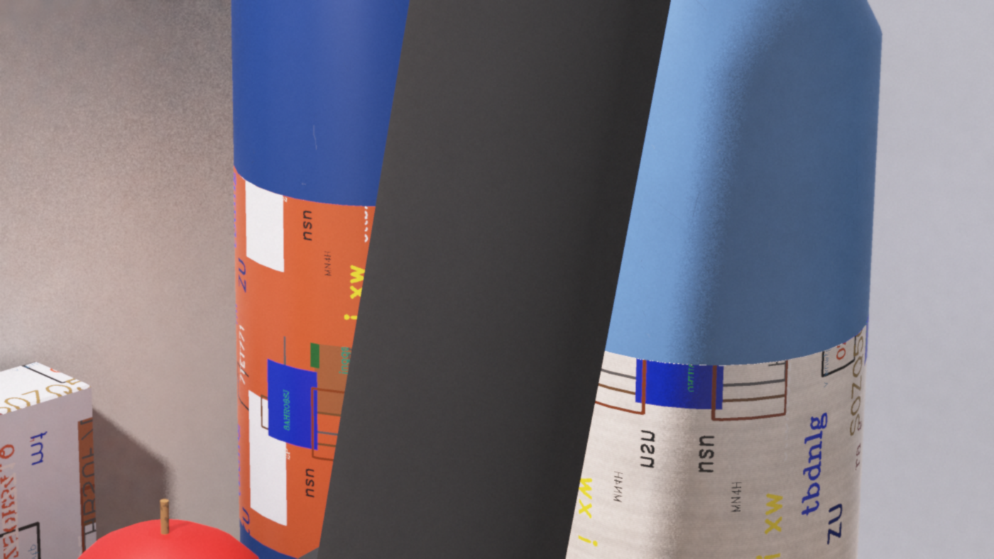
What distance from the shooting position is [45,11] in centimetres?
104.1

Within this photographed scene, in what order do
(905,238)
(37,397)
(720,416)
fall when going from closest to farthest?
(720,416), (37,397), (905,238)

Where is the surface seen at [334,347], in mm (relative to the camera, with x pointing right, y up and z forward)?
(-48, -20, 1020)

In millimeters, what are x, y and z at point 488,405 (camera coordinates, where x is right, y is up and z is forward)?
(-2, -27, 751)

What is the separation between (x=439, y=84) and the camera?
29.06 inches

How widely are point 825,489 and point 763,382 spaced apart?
4.1 cm

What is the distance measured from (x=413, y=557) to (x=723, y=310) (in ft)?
0.489

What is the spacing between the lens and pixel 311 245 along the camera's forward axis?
101.2cm

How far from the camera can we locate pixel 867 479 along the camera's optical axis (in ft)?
9.375

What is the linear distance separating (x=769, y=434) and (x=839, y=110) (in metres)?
0.087

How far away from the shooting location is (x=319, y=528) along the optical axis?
3.416 feet

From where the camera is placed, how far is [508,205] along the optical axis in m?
0.737

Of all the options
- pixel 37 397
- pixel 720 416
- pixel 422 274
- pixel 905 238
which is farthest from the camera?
pixel 905 238

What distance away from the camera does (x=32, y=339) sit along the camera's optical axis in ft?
3.518

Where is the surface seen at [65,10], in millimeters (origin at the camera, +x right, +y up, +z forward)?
(-130, 81, 1045)

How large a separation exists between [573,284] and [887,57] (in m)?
3.359

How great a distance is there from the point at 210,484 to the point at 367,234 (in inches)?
5.87

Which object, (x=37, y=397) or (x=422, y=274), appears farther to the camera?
(x=37, y=397)

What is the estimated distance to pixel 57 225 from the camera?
1.065m

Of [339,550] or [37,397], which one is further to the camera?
[37,397]

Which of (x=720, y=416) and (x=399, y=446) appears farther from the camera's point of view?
(x=720, y=416)

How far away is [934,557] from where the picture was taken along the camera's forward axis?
8.889 feet

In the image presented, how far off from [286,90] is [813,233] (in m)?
0.191
